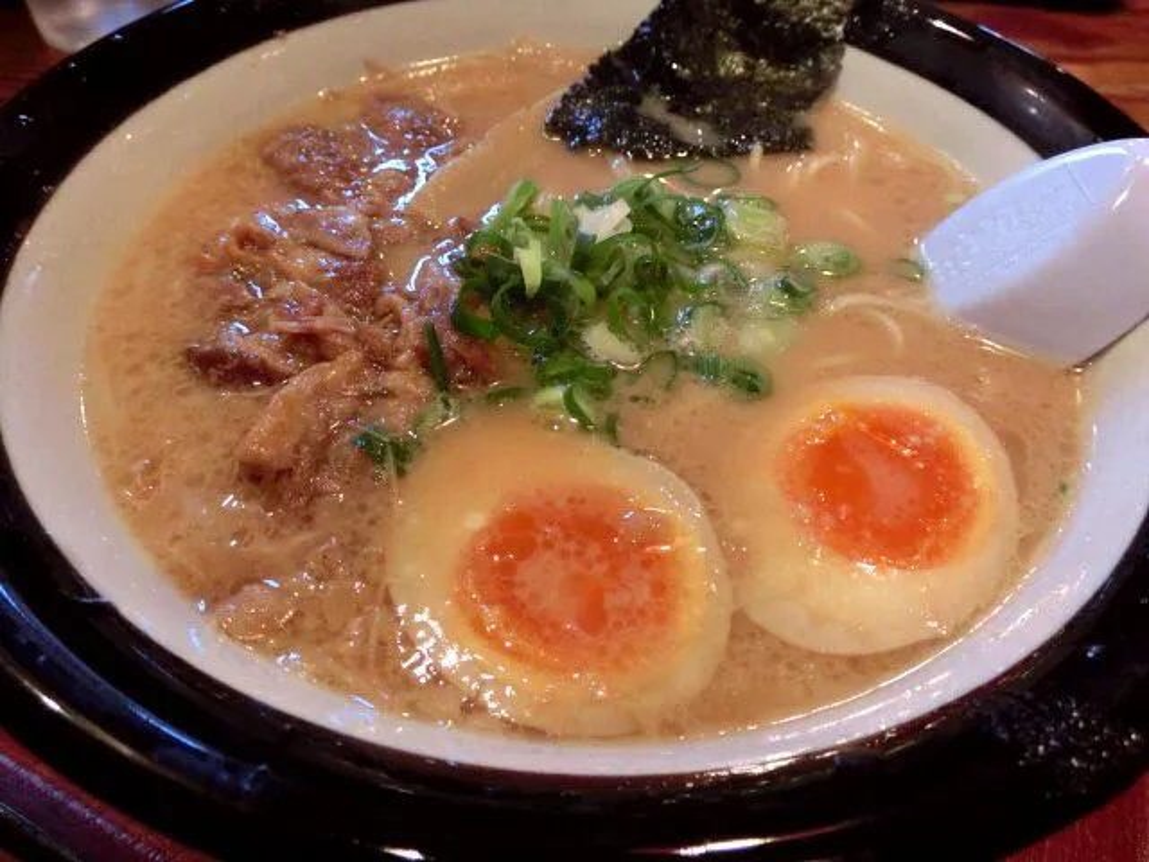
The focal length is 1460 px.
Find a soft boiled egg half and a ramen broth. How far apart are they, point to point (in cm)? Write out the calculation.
Soft boiled egg half: at (559, 577), depth ≈ 21.3 cm
Ramen broth: at (342, 530), depth ≈ 22.6 cm
Gap across the image ≈ 3.4 cm
Depth gap = 22.6 - 21.3 = 1.3 cm
Total distance = √(gap across the image² + depth gap²) = √(3.4² + 1.3²) = 3.6 cm
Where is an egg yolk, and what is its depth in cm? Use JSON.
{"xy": [573, 579], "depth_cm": 21.3}
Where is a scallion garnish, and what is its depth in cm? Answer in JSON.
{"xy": [634, 286], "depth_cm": 25.8}
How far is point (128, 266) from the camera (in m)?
0.260
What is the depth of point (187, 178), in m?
0.278
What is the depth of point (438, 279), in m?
0.257
